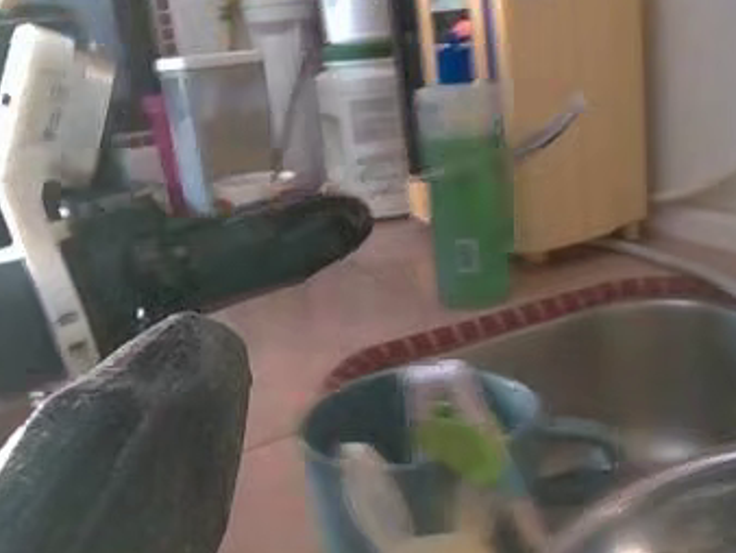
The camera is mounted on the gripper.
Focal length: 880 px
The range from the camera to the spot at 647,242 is 0.80 m.
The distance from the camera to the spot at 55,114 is 0.29 m.
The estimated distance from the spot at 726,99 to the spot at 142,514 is 0.75 m.
